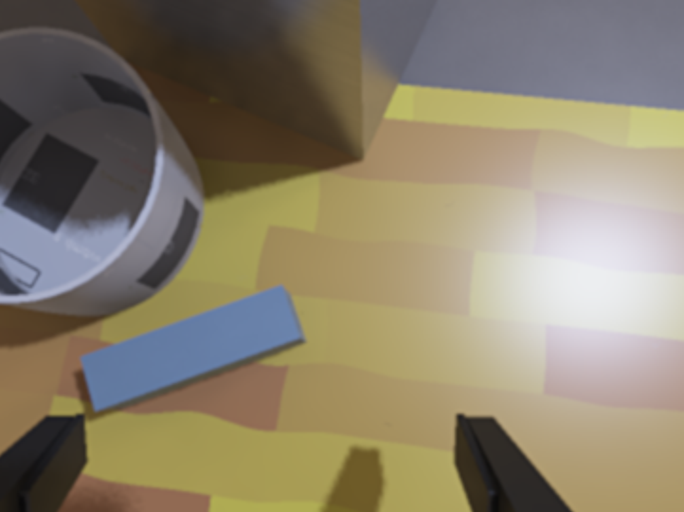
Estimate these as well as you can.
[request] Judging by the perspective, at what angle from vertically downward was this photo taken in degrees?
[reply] 10°
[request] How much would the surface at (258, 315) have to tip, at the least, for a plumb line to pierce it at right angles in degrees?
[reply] 0°
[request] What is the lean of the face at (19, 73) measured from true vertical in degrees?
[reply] 1°
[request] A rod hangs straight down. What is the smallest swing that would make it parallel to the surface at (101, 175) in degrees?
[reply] 90°
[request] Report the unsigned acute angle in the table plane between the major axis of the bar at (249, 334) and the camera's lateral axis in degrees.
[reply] 20°
